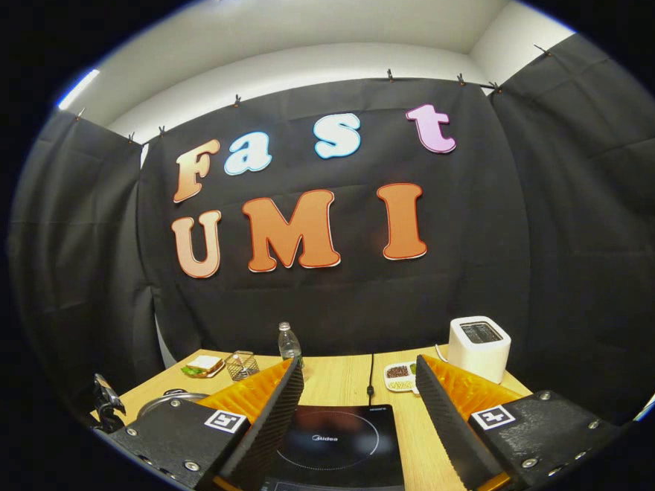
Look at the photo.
Input: What depth does the camera see the spot at (328, 303) at? (in meters) Roughly is fine.
Output: 0.84 metres
Input: What's the depth to the toaster at (479, 347)? (in meters) Roughly is fine.
Output: 0.38 metres
Input: Given 0.4 metres, is the spot at (338, 248) nearer the camera than that?
Output: no
Input: depth check: the spot at (457, 303) beyond the spot at (313, 162)?
Output: no
Input: Taking 2 metres as the threshold, is the spot at (339, 352) beyond it from the camera?
Output: no
Input: Checking: how far is the spot at (245, 204) from my camera right now? (in meters) Roughly is fine.
Output: 0.93 metres
Input: The spot at (425, 112) — depth? (in meters) Roughly is fine.
Output: 0.83 metres
